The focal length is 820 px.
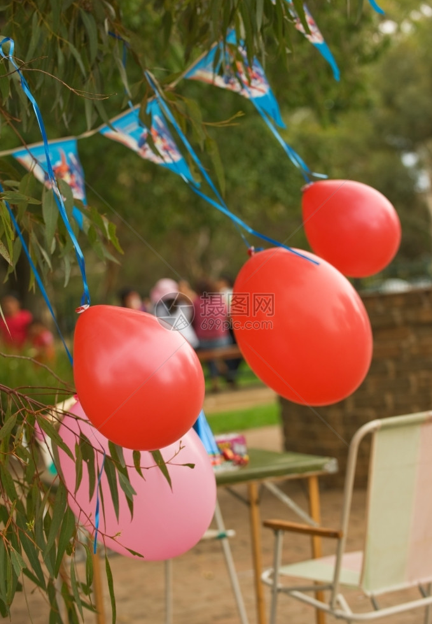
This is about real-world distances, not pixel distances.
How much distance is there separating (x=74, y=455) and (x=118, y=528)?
24cm

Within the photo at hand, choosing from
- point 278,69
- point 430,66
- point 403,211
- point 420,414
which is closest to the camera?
point 420,414

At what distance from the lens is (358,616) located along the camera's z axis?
280 cm

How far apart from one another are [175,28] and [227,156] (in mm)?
8812

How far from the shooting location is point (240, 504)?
20.9 feet

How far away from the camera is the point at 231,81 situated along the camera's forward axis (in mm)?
2729

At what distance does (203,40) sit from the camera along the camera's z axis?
8.18ft

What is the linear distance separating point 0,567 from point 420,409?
478 centimetres

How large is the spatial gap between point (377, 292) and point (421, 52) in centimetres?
2040

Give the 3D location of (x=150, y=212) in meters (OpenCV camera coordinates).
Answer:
(-1.04, -1.58, 13.04)

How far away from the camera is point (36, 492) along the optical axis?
1939mm

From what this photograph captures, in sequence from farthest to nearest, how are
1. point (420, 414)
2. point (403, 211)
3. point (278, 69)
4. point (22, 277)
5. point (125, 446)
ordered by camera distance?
point (403, 211)
point (22, 277)
point (278, 69)
point (420, 414)
point (125, 446)

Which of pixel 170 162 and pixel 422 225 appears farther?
pixel 422 225

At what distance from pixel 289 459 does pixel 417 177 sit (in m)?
25.6

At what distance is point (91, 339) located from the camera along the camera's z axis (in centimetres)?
161

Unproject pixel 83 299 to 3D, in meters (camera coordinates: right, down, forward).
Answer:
(-0.29, -0.03, 1.78)

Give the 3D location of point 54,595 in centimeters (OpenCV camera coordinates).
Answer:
(-40, 70, 203)

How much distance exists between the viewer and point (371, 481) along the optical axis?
2811 mm

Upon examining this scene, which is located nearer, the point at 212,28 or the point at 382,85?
the point at 212,28

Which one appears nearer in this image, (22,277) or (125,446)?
(125,446)

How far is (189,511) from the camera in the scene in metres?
2.00

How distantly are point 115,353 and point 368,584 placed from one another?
171 centimetres

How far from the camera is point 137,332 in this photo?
5.18 ft
